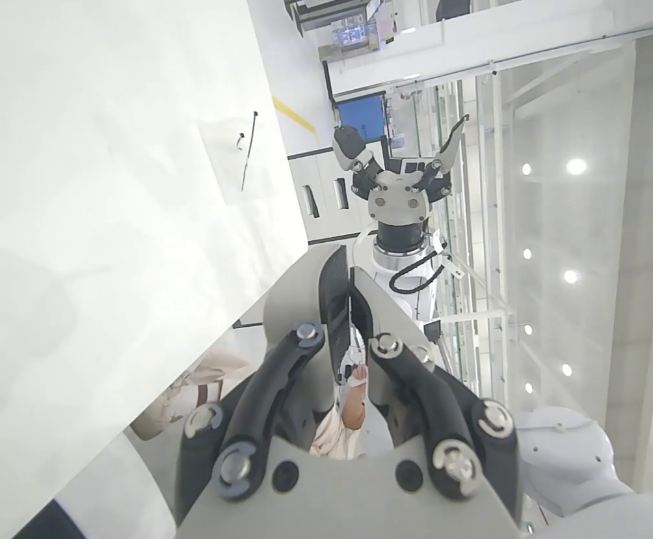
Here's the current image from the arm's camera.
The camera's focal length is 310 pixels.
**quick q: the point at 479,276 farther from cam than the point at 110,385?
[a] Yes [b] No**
a

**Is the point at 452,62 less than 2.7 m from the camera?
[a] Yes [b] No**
b

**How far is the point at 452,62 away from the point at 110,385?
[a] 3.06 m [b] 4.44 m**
b

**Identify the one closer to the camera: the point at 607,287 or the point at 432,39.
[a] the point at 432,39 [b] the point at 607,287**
b

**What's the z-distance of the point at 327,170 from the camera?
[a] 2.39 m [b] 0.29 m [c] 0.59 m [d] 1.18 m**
d

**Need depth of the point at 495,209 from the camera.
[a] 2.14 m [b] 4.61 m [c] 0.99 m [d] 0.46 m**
b

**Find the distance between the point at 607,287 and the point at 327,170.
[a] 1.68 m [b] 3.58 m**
b

